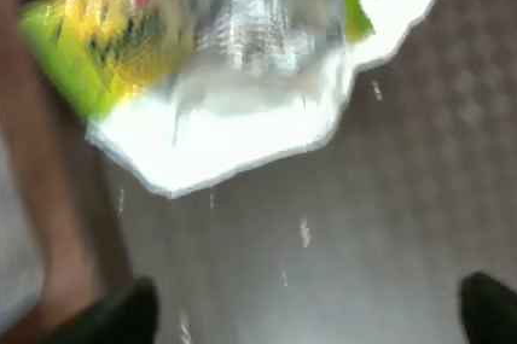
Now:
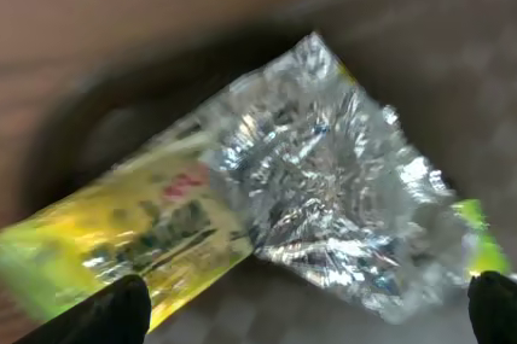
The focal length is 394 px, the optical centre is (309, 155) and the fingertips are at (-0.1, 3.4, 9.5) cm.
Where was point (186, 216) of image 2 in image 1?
[152, 16]
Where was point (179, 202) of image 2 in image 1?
[147, 2]
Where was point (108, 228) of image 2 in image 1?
[98, 17]
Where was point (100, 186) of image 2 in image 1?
out of view
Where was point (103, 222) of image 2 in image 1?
[94, 12]
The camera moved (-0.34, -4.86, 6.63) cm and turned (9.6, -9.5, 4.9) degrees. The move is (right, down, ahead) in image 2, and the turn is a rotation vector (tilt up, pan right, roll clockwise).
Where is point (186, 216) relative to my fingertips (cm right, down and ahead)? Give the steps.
In image 1: (152, 16)
Lens distortion: small
Without the rotation = (152, 16) rotated by (-9.6, 9.5, -4.9) degrees = (221, 102)
Disparity in y = 102 − 216 = -114 px
Pixels from centre = 102 − 155 = -53 px
Depth = (focal length × move down − pixels from centre × move ahead) ÷ disparity = (394 × (-4.86) − (-53) × 6.63) ÷ (-114) = (-1914.84 − (-351.39)) ÷ (-114) = -1563.45 ÷ (-114) = 13.7 cm
Right of the camera = (x − centre x) × depth ÷ focal length = (186 − 309) × 13.7 ÷ 394 = -4.3 cm
Down from the camera = (y − centre y) × depth ÷ focal length = (216 − 155) × 13.7 ÷ 394 = 2.1 cm
Offset = (right, down, depth) − fingertips = (-4.3, 2.1, 13.7) − (-0.1, 3.4, 9.5) = (-4.2, -1.3, 4.2) cm
Would closing now pinch that exact spot? no
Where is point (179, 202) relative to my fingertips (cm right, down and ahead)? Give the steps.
In image 1: (147, 2)
Lens distortion: small
Without the rotation = (147, 2) rotated by (-9.6, 9.5, -4.9) degrees = (216, 90)
Disparity in y = 90 − 202 = -112 px
Pixels from centre = 90 − 155 = -65 px
Depth = (focal length × move down − pixels from centre × move ahead) ÷ disparity = (394 × (-4.86) − (-65) × 6.63) ÷ (-112) = (-1914.84 − (-430.95)) ÷ (-112) = -1483.89 ÷ (-112) = 13.2 cm
Right of the camera = (x − centre x) × depth ÷ focal length = (179 − 309) × 13.2 ÷ 394 = -4.4 cm
Down from the camera = (y − centre y) × depth ÷ focal length = (202 − 155) × 13.2 ÷ 394 = 1.6 cm
Offset = (right, down, depth) − fingertips = (-4.4, 1.6, 13.2) − (-0.1, 3.4, 9.5) = (-4.3, -1.8, 3.7) cm
Would closing now pinch that exact spot? no
